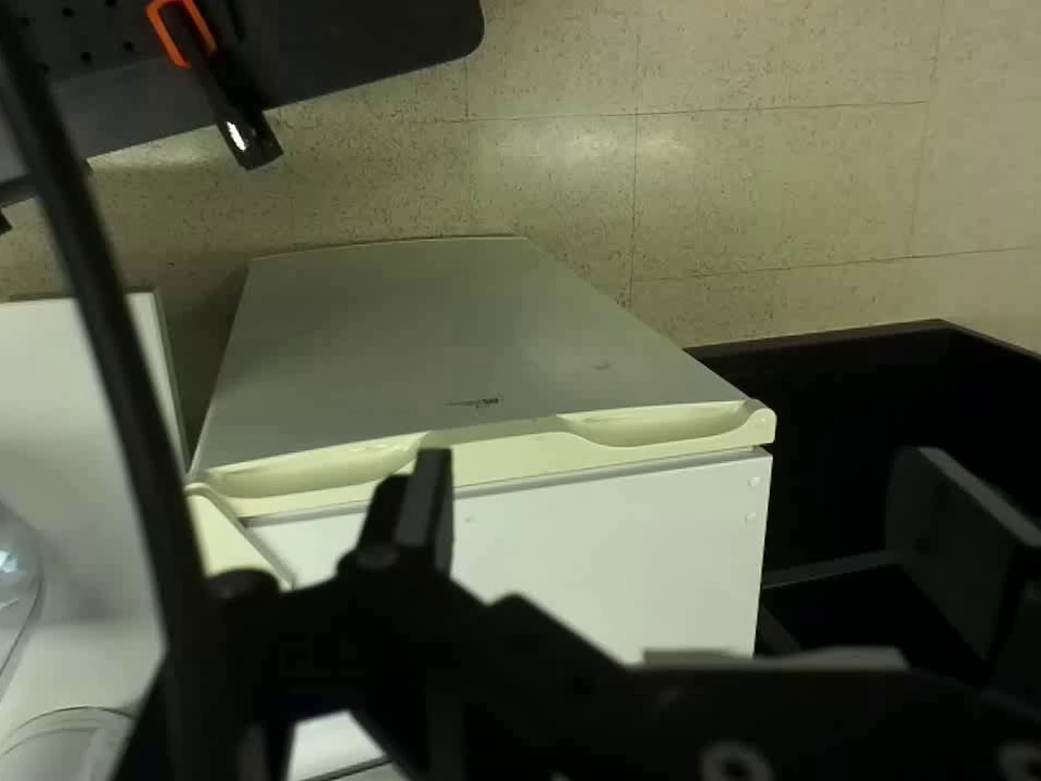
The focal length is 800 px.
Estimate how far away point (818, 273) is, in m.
1.553
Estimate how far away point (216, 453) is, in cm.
61.5
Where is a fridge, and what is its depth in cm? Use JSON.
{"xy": [432, 343], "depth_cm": 83.8}
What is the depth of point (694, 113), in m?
1.385
